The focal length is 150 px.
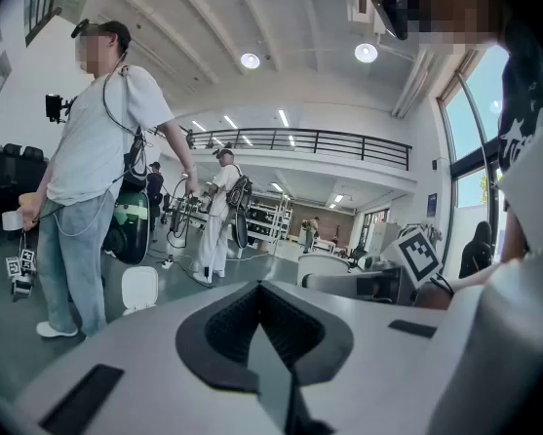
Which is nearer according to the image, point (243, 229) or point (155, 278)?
point (155, 278)

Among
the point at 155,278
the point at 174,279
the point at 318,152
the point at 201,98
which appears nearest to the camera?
the point at 155,278

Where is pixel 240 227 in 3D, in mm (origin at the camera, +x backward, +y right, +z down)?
(-1569, -338, 113)

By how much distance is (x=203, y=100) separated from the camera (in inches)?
180.02

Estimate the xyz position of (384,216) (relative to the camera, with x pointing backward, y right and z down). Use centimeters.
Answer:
(-448.0, 389.3, -1.8)

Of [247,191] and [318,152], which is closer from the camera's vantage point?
[247,191]

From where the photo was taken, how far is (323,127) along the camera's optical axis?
3.61 m

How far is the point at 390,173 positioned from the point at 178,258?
452.7 cm

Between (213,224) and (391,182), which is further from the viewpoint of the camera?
(391,182)

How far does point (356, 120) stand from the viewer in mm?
3304

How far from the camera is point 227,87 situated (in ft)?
13.71

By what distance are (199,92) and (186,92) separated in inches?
27.77

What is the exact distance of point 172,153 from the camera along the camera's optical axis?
4.32 m

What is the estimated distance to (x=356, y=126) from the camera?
3.32 meters

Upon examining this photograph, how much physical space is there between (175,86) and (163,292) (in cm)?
760.7

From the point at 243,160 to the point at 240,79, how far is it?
3420 mm

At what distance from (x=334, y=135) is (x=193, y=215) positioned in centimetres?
383.0

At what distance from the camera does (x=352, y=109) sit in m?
3.31

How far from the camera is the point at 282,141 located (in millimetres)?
3858

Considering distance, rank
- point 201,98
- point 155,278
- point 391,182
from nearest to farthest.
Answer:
point 155,278
point 391,182
point 201,98

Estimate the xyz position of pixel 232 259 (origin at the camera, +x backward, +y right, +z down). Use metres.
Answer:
(-2.572, -0.702, 0.783)

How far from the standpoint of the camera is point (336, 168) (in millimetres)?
3233

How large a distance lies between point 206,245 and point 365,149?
13.172 feet
